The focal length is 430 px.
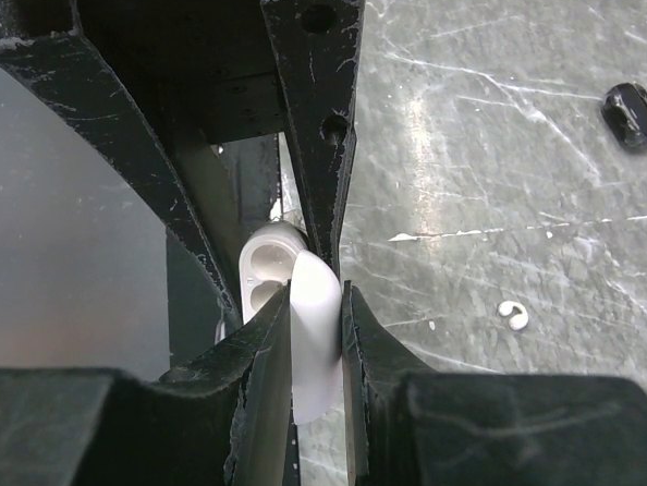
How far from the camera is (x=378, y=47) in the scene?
1.477 feet

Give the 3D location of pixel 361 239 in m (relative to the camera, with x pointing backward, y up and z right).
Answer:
(-0.418, 0.004, 0.037)

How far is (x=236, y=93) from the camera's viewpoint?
14.2 cm

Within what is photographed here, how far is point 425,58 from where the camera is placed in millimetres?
443

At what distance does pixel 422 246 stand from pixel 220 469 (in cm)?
36.5

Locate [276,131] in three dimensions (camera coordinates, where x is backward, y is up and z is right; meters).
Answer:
(-0.178, 0.046, -0.020)

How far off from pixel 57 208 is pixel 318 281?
1.388ft

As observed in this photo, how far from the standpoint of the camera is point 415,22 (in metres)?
0.45

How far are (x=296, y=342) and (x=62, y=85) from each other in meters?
0.09

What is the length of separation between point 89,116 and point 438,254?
349 mm

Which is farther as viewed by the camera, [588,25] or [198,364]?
[588,25]

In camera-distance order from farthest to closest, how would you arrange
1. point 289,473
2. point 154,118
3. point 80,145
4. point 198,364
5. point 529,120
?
1. point 80,145
2. point 529,120
3. point 289,473
4. point 154,118
5. point 198,364

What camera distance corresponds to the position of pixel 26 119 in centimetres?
46.9

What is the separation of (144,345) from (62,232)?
0.15 metres

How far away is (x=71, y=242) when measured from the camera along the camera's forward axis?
44.1 centimetres

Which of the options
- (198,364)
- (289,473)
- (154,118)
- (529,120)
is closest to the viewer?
(198,364)

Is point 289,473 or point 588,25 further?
point 588,25

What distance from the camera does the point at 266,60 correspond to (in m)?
0.13

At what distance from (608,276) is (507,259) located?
94 millimetres

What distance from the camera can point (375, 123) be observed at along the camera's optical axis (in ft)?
1.43

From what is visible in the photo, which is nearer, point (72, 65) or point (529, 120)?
point (72, 65)

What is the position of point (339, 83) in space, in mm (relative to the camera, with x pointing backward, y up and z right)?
(-109, 40, 4)

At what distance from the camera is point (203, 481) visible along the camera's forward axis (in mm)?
63
